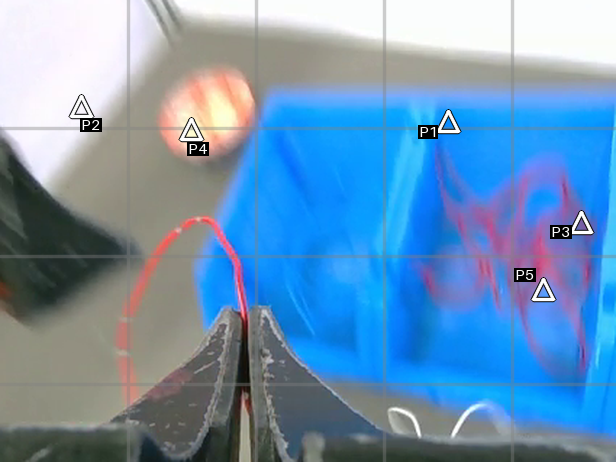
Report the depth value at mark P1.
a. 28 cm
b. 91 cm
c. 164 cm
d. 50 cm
d
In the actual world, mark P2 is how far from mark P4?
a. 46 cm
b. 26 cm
b
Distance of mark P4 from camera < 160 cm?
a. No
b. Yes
b
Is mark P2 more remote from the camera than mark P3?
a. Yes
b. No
a
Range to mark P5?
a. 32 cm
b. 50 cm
b
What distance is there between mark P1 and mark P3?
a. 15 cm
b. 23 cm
a
